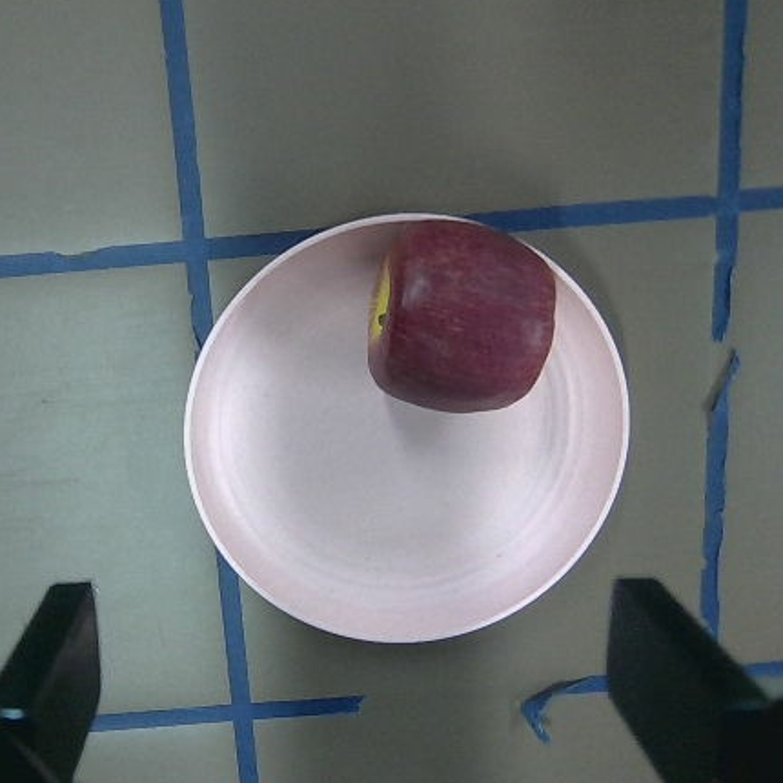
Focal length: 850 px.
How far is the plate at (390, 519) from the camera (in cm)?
38.5
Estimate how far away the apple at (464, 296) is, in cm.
33.2
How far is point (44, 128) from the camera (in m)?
0.373
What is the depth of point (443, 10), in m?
0.362
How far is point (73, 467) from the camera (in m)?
0.411
